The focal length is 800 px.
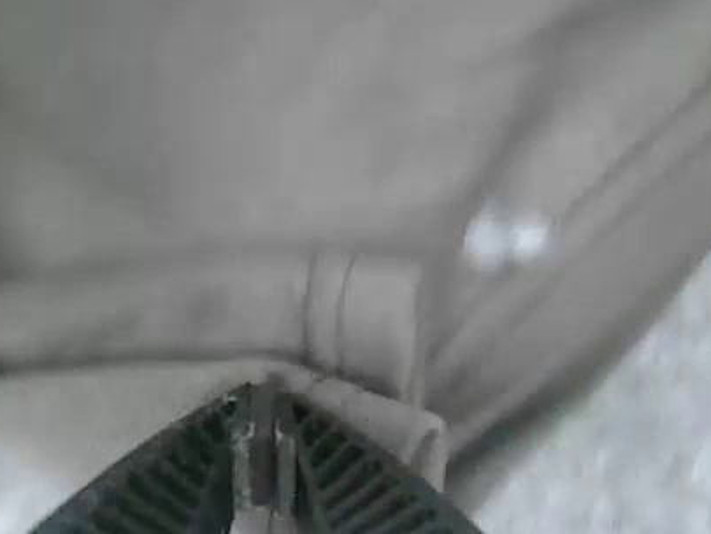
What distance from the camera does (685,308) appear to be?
18.2 cm

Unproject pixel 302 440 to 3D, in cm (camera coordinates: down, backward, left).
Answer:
(2.6, -11.9, 0.8)

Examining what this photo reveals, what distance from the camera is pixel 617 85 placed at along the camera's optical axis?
15.3cm

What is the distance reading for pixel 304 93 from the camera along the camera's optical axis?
0.147 meters

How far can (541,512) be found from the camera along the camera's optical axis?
0.650 feet

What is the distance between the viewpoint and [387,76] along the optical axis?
0.148m

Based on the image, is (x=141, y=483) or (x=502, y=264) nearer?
(x=141, y=483)

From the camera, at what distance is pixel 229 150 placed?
0.149 m

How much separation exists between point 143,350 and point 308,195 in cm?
4.5

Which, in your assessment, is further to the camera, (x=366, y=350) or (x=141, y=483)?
(x=366, y=350)

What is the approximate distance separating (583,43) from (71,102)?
0.311 ft

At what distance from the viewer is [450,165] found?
0.154 metres

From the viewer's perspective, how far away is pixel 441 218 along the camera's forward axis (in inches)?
6.14

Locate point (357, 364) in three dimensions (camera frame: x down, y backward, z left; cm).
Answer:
(1.9, -15.8, 0.0)

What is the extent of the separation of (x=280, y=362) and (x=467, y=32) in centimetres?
7.2

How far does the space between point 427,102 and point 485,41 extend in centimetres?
1.5

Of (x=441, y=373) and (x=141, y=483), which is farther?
(x=441, y=373)

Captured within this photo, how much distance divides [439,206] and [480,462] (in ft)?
0.195

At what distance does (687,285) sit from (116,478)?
5.07 inches

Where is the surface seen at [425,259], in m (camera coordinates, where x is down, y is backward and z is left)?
(-0.002, -0.157, -0.014)

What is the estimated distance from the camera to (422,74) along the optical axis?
0.149 meters
